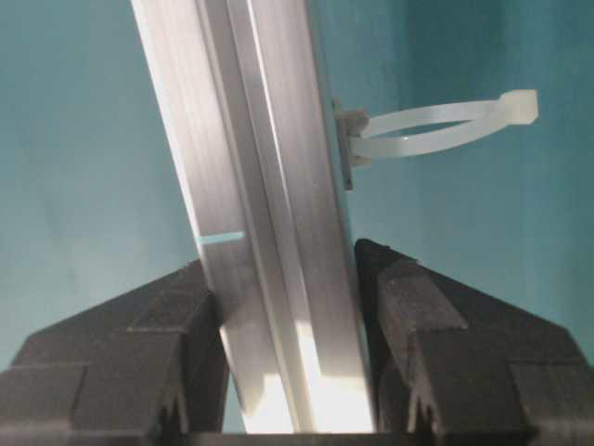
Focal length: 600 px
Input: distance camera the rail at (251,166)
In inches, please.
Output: The depth is 4.3 inches.
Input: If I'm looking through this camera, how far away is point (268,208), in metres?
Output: Maybe 0.114 metres.
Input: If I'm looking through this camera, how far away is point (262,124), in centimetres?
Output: Roughly 10.9 centimetres.
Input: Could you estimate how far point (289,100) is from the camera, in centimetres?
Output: 10.7 centimetres.
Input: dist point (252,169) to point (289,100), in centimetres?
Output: Somewhere around 1.4 centimetres.
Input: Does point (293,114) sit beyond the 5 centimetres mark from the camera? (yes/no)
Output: yes
